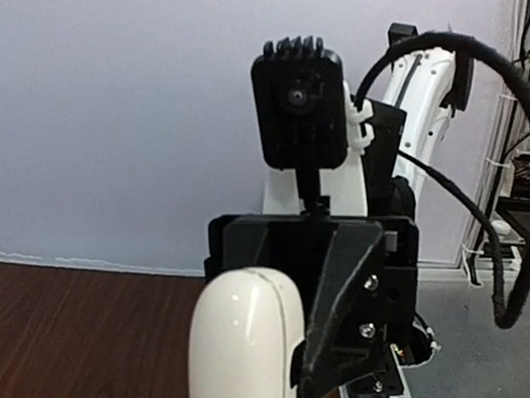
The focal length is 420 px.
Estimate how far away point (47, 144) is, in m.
0.626
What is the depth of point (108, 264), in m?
0.712
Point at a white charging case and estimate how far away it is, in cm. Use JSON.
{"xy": [247, 327], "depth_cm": 9.2}
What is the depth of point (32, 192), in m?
0.667
